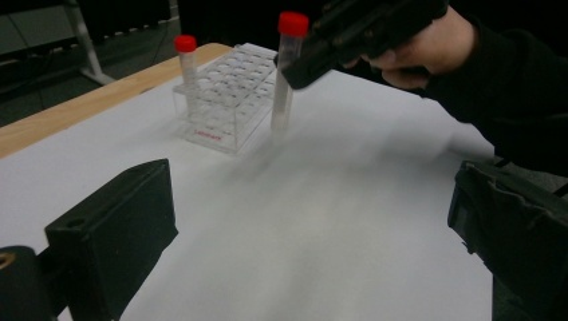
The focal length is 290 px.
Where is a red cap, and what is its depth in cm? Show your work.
Pixel: (295, 22)
Edge pixels: (279, 23), (308, 23)
Size in the image = 308 − 279 = 29 px
Physical size ≈ 2.1 cm
Depth = focal length × physical size / size in the image = 290 × 2.1 / 29 = 21.0 cm
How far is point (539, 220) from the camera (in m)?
0.06
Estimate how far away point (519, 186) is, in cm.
7.0
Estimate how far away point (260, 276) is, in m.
0.25
